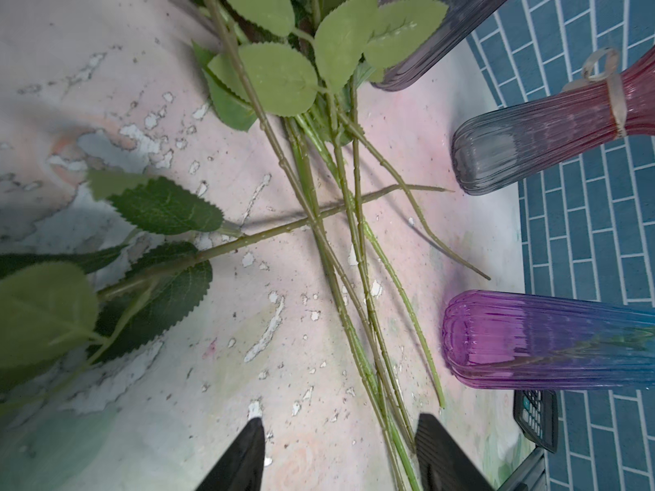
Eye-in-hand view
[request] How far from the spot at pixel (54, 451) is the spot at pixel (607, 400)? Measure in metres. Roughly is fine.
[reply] 0.86
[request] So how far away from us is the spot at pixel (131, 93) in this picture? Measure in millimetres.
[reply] 134
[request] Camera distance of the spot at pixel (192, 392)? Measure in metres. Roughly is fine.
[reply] 0.13
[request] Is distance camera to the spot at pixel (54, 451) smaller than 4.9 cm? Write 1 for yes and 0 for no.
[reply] 0
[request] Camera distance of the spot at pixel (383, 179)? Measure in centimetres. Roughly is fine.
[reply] 27
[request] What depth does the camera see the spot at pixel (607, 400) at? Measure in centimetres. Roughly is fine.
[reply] 54
